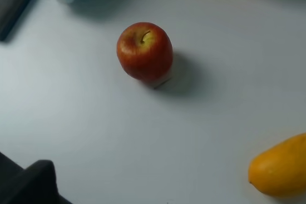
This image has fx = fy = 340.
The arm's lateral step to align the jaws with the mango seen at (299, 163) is 136 mm right.
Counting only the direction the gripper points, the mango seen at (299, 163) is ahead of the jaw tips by 204 mm.
